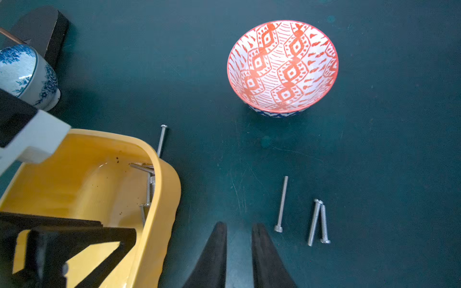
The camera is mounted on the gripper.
[request] Does the thin screw seen at (317, 201) lie on the left-hand or right-hand side of the gripper?
[reply] Right.
[request] Checking alignment with the orange-patterned bowl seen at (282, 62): does the arm go left or right?
[reply] Right.
[request] would 1 inch of forward travel leave the gripper short of the thin screw seen at (317, 201)
Reply YES or NO.
[reply] YES.
